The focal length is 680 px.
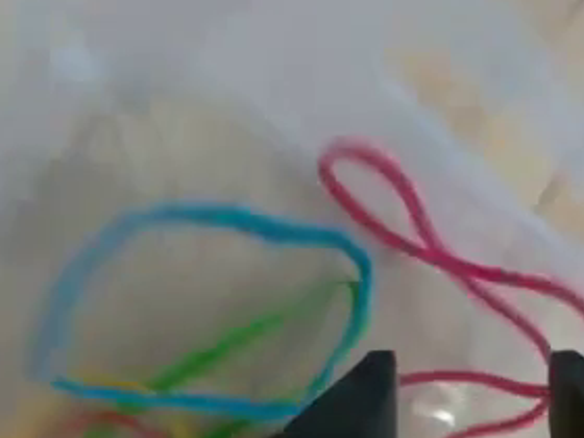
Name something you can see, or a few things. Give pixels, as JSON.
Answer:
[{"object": "thin red rubber band", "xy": [455, 263]}]

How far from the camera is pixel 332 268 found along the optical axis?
16.5 centimetres

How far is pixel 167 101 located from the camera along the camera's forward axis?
154mm

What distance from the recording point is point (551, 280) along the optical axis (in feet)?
0.629

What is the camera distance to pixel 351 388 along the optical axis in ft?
0.286

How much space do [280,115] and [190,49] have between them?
2.4 cm

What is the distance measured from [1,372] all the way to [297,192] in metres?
0.073

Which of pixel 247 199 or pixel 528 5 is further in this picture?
pixel 528 5

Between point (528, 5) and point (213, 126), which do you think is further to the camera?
point (528, 5)

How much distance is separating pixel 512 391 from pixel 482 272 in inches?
1.44

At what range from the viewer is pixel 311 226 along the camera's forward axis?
6.45 inches

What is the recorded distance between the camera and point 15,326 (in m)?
0.144

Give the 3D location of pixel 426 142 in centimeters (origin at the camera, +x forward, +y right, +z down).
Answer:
(17.7, 3.6, -2.0)

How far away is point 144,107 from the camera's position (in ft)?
0.499

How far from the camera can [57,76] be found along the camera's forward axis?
148mm

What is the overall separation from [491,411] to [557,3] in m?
0.119

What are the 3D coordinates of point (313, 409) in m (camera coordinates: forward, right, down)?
(0.081, 0.003, 0.023)

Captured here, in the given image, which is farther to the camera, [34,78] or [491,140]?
[491,140]
